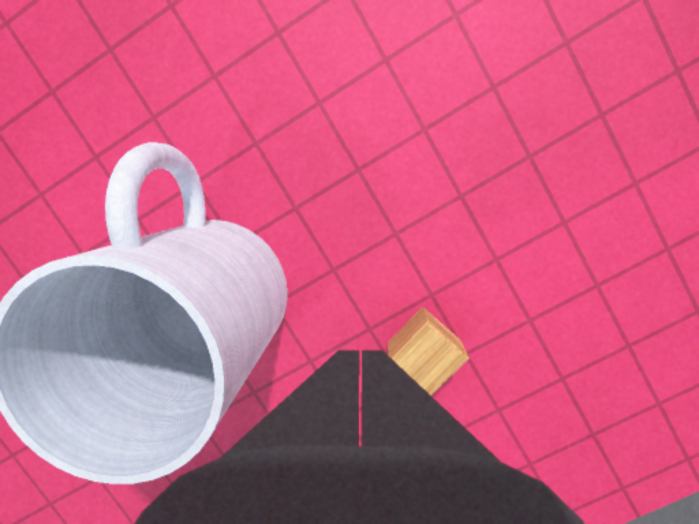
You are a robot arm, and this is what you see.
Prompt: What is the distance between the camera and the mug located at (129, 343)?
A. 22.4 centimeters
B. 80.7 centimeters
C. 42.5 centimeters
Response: A

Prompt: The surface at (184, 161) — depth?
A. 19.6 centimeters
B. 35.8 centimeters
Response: A

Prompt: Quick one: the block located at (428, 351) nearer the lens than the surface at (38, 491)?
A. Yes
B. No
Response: A

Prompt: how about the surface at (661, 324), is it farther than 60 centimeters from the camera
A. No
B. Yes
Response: A

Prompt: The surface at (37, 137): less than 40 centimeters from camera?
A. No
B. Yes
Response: B

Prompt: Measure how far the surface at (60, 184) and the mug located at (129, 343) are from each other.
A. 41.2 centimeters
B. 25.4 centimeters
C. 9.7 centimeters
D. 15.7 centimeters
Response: C

